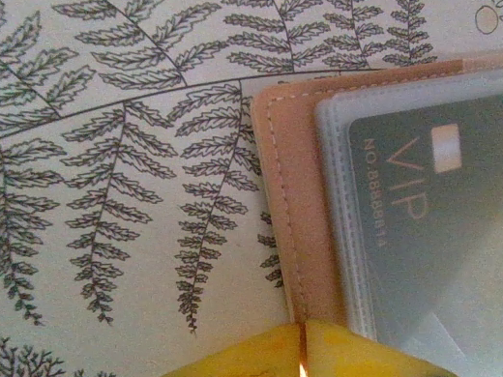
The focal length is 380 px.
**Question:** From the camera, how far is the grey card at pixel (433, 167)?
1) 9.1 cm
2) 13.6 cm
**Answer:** 1)

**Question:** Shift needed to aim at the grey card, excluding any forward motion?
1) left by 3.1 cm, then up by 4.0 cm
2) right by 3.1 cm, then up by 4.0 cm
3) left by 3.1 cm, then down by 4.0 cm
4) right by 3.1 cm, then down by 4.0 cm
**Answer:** 2)

